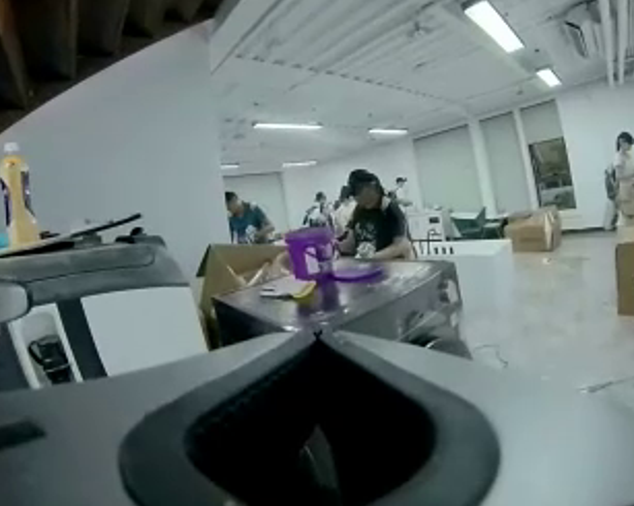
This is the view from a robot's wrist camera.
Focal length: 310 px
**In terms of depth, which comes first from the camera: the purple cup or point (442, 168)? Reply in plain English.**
It's the purple cup.

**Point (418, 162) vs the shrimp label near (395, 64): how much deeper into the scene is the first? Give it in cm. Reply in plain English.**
I don't see a shrimp label.

